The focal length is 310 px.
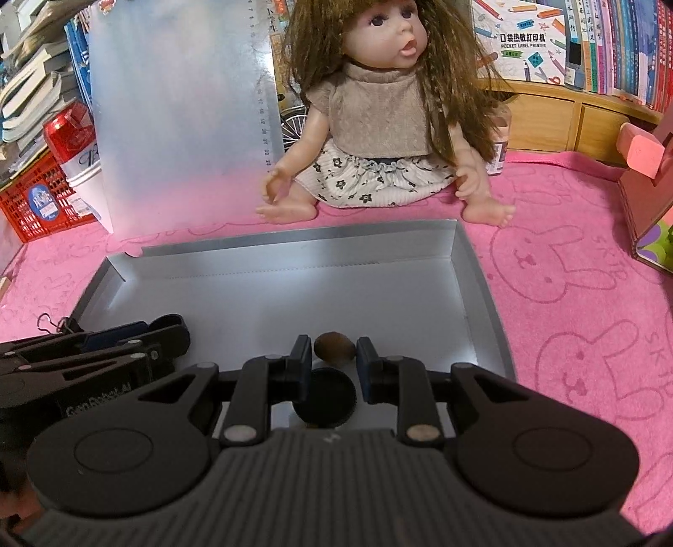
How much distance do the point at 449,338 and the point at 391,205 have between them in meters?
0.132

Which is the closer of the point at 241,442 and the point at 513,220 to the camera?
the point at 241,442

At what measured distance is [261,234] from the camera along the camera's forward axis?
0.698ft

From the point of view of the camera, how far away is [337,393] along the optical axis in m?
0.151

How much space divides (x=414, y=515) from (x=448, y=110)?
10.05 inches

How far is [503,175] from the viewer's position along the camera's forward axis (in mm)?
279

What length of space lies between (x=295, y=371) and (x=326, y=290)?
4.39 inches

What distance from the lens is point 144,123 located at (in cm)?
26.6

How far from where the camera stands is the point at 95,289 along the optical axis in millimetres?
217

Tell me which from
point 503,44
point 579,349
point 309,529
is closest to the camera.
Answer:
point 309,529

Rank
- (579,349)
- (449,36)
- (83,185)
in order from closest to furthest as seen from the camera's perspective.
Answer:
(579,349) → (449,36) → (83,185)

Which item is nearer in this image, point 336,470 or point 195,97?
point 336,470

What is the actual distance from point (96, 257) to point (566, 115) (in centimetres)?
57.9

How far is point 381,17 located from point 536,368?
246 millimetres

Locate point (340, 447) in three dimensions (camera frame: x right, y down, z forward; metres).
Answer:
(0.002, 0.034, 0.052)

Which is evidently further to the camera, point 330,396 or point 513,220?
point 513,220

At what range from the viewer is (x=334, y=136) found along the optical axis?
10.57 inches

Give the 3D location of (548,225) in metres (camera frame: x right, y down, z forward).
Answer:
(0.185, -0.036, 0.221)

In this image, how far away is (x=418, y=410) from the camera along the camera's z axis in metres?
0.065

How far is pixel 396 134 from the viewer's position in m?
0.240

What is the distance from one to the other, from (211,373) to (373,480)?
57 mm

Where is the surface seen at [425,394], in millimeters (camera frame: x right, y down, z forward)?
(24, 32, 72)

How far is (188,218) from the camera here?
301mm
